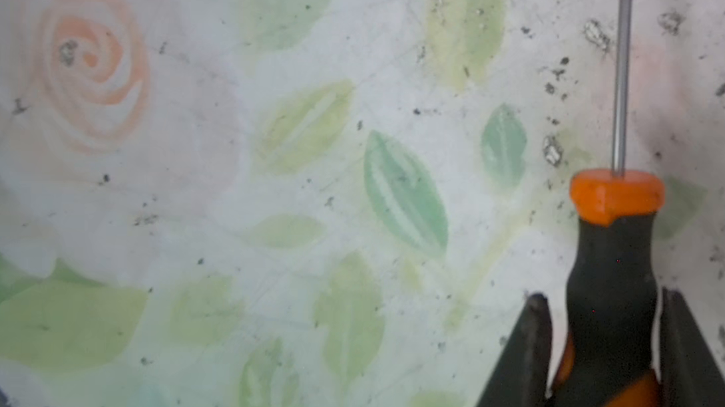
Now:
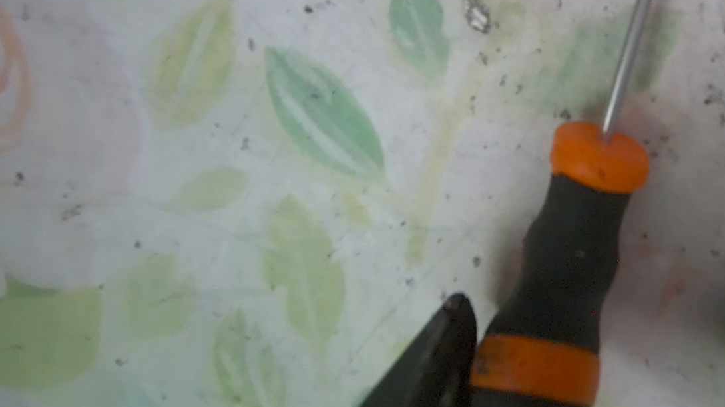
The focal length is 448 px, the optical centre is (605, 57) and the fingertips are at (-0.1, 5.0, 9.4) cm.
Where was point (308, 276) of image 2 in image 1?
[352, 322]
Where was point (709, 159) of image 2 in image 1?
[705, 301]
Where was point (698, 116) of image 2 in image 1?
[703, 267]
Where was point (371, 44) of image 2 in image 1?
[462, 151]
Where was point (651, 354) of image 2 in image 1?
out of view
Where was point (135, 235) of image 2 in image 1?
[200, 253]
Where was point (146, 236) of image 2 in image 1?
[211, 256]
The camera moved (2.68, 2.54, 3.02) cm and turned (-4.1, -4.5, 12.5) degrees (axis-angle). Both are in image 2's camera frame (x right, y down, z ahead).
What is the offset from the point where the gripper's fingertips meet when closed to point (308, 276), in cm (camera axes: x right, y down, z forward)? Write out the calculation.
Match in image 1: (352, 322)
Lens distortion: small
Without the rotation = (352, 322) rotated by (4.1, 4.5, -12.5) degrees = (460, 313)
Shift in x = 460 - 308 = 152 px
Pixels from centre = 460 - 605 = -145 px
Depth = (focal length * move right - pixels from centre * move ahead) / shift = (448 * 2.68 - (-145) * 3.02) / 152 = (1200.64 - (-437.9)) / 152 = 1638.54 / 152 = 10.8 cm
Right of the camera ~ -7.2 cm
Down from the camera ~ 4.9 cm
Offset = (right, down, depth) - fingertips = (-7.2, 4.9, 10.8) - (-0.1, 5.0, 9.4) = (-7.1, -0.1, 1.4) cm
If I closed now, would that point be between the fingertips? no
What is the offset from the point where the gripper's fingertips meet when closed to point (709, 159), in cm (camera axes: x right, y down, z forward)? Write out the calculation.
Match in image 1: (705, 301)
Lens distortion: small, but non-square pixels can throw off triangulation
Estimated depth ~ 9.2 cm
Right of the camera = (x - centre x) * depth / focal length = (709 - 605) * 9.2 / 448 = 2.1 cm
Down from the camera = (y - centre y) * depth / focal length = (159 - 57) * 9.2 / 448 = 2.1 cm
Offset = (right, down, depth) - fingertips = (2.1, 2.1, 9.2) - (-0.1, 5.0, 9.4) = (2.2, -2.9, -0.2) cm
If I closed now, would that point be between the fingertips? no
